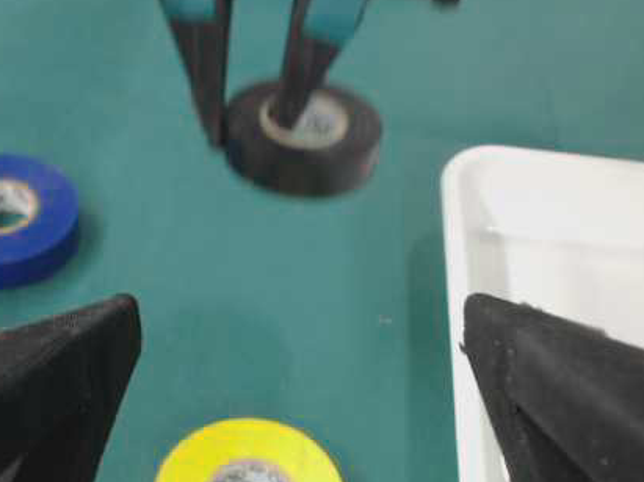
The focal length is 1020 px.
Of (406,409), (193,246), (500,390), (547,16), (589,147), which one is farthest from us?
(547,16)

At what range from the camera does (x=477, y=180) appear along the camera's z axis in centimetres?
50.4

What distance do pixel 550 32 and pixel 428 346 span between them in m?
0.293

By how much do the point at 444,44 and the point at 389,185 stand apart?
14.4cm

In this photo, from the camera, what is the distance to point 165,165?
53.1cm

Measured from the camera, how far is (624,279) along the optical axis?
0.514 m

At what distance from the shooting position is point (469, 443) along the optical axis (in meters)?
0.382

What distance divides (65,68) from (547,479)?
1.641 ft

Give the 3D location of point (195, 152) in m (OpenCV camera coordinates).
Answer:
(-0.067, -0.047, 0.541)

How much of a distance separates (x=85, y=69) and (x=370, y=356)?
0.246 metres

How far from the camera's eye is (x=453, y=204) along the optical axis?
47.8cm

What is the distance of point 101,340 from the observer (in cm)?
13.6

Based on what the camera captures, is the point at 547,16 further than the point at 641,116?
Yes

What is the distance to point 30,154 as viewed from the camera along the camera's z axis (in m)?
0.524

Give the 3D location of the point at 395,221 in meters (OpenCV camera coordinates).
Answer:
(0.038, -0.010, 0.523)

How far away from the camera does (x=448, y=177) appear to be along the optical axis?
49.1cm

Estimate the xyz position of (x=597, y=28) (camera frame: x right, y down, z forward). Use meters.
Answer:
(0.183, -0.141, 0.679)

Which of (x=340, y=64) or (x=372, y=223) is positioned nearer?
(x=372, y=223)

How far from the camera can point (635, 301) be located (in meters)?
0.504

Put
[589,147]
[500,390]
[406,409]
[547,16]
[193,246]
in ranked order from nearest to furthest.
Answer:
[500,390]
[406,409]
[193,246]
[589,147]
[547,16]

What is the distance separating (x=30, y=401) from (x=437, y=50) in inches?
21.76

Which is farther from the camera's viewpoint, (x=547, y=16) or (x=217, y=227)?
(x=547, y=16)

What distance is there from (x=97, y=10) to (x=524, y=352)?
21.34 inches
